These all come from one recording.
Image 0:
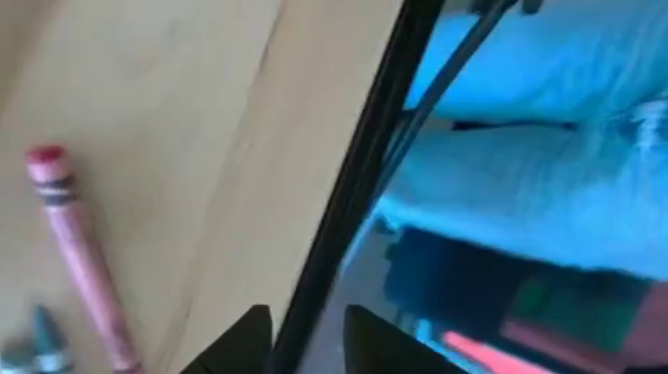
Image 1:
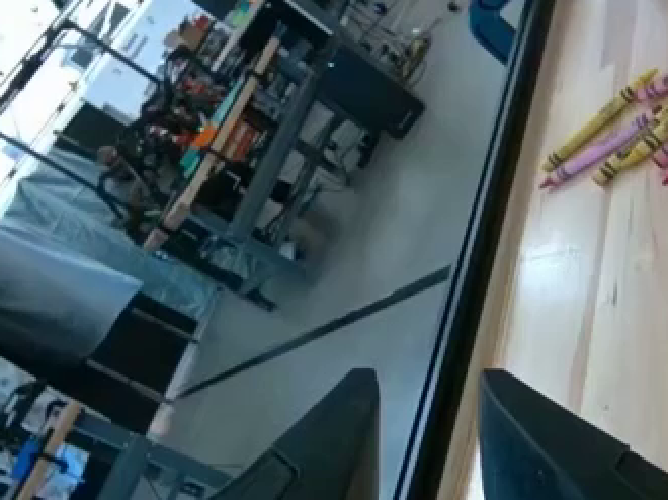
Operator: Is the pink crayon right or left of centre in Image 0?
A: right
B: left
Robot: B
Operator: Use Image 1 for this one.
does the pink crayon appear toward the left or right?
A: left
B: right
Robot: B
